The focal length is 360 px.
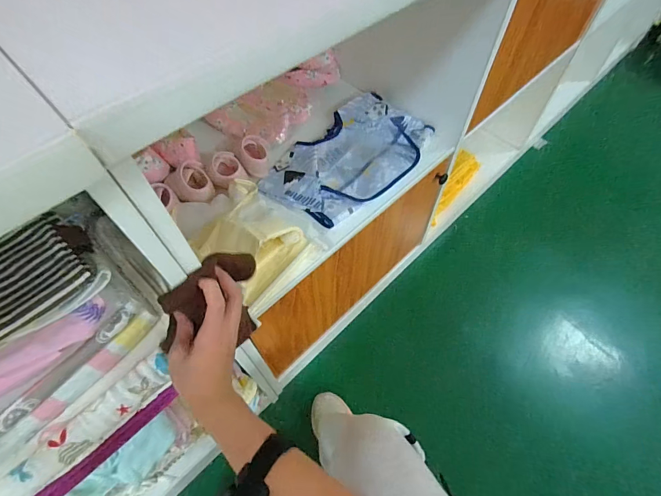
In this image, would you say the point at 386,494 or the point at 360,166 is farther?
the point at 360,166

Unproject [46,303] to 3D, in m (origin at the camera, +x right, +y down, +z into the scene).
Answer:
(-0.285, 0.056, 0.361)

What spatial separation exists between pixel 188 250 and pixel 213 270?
2.17 inches

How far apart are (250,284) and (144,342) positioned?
0.564 ft

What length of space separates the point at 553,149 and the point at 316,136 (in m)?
2.23

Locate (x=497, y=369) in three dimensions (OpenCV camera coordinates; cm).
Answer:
(54.9, 40.1, 117.9)

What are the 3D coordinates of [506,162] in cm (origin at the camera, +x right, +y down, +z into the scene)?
(62.1, -30.2, 126.7)

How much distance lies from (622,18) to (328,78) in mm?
1215

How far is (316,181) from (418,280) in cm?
76.3

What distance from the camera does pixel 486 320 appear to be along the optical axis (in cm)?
121.2

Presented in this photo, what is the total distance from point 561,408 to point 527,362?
14.5 cm

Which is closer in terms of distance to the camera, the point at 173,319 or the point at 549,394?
the point at 173,319

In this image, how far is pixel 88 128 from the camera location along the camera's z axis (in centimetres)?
21.4

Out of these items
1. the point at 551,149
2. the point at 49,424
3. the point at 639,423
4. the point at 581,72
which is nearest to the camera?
the point at 49,424

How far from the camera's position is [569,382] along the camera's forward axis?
3.350 ft

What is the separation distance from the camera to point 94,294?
0.39 m

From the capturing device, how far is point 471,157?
116.3 cm

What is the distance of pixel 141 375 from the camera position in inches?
18.06

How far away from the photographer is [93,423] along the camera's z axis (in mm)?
443

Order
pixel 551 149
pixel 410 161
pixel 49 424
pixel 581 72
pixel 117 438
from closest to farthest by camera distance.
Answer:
pixel 49 424 → pixel 117 438 → pixel 410 161 → pixel 581 72 → pixel 551 149

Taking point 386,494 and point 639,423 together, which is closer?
point 386,494

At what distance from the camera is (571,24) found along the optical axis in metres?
0.80

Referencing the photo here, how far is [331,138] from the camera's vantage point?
2.526ft
